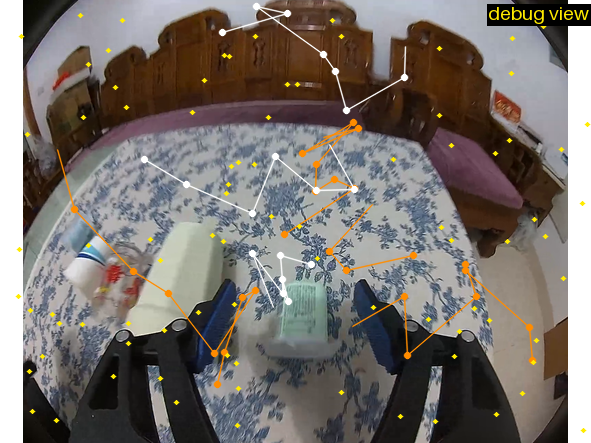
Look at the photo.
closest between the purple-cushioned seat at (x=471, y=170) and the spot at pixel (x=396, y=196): spot at pixel (x=396, y=196)
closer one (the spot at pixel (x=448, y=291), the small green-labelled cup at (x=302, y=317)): small green-labelled cup at (x=302, y=317)
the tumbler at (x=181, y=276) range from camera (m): 0.156
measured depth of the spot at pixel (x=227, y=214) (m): 0.306
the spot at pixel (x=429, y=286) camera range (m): 0.224
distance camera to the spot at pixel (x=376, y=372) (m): 0.162
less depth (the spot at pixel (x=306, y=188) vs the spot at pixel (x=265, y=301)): spot at pixel (x=265, y=301)
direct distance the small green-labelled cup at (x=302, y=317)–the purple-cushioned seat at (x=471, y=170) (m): 0.827
